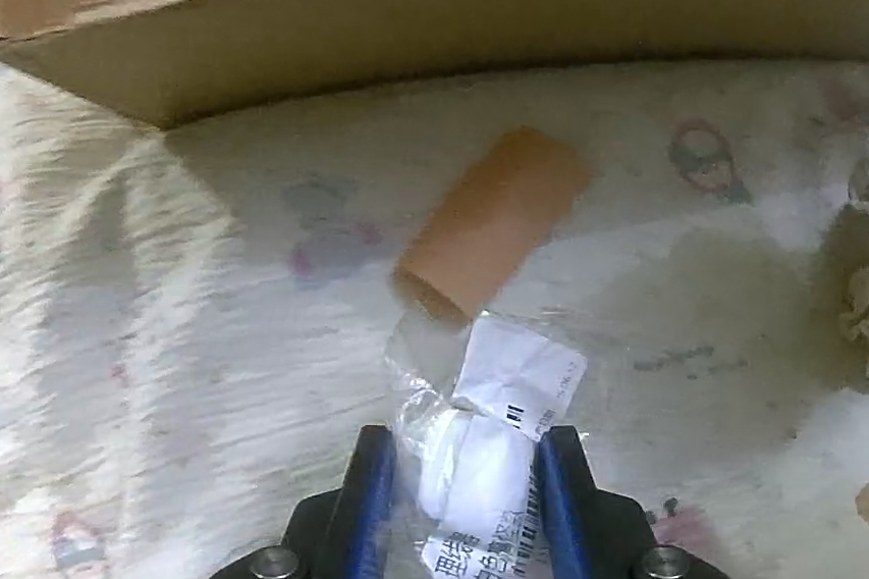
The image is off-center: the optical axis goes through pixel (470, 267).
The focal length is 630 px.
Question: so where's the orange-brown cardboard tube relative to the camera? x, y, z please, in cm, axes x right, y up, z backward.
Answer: (1.1, 2.0, -15.5)

